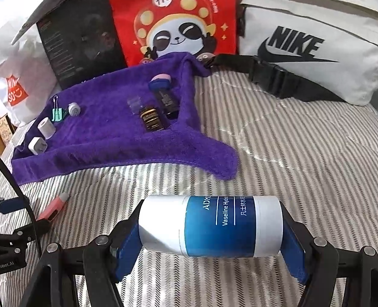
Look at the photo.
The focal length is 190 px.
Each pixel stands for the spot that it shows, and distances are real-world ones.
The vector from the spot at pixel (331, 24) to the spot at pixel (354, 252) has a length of 29 centimetres.
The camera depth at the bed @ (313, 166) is 16 centimetres.
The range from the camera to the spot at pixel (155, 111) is 25 centimetres.
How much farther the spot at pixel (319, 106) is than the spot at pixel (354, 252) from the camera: 17 centimetres.
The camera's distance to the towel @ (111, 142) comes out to 19 centimetres.
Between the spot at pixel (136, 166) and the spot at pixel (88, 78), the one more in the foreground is the spot at pixel (136, 166).
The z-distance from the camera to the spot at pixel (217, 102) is 26 centimetres.
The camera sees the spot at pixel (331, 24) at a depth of 16 centimetres.
